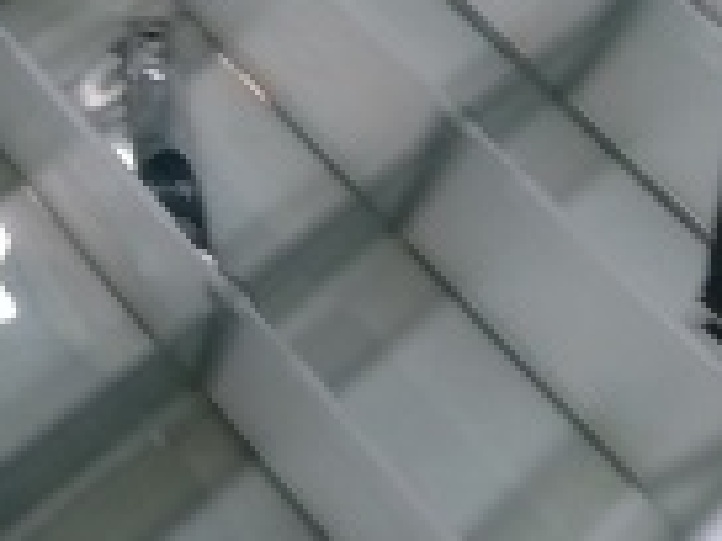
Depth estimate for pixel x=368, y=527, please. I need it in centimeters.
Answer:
around 17.4 cm
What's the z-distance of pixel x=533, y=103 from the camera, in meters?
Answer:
around 0.234 m
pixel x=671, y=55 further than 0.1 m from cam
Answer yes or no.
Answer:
yes
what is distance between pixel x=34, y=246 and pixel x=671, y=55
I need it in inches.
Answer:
around 4.6 in
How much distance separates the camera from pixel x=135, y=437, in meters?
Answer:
around 0.189 m
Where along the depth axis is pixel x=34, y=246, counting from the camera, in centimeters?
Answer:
around 19.8 cm
